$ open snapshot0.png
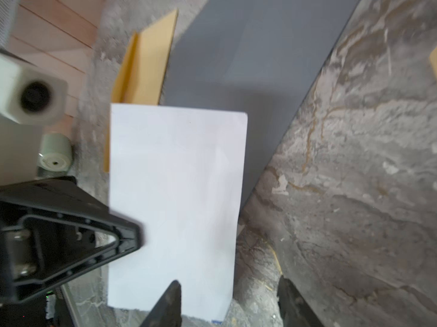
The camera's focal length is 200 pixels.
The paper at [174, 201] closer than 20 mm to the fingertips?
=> No
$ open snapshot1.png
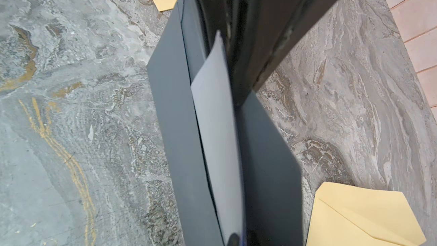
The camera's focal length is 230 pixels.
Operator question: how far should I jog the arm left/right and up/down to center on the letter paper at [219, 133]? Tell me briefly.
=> 12 mm to the left and 39 mm up should do it.
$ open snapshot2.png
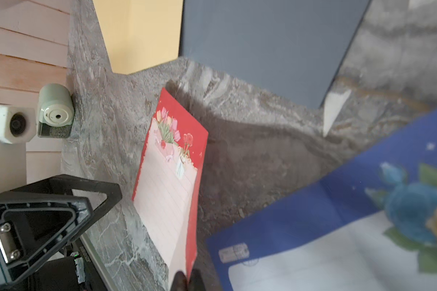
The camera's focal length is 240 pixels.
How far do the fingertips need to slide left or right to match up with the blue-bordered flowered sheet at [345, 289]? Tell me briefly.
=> 66 mm to the right or so.
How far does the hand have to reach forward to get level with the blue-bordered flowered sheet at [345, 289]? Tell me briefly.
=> 5 mm forward.
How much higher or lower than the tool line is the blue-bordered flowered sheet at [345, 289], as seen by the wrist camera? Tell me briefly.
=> 10 mm down.
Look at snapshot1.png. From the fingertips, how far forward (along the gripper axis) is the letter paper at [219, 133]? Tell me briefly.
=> 20 mm ahead.
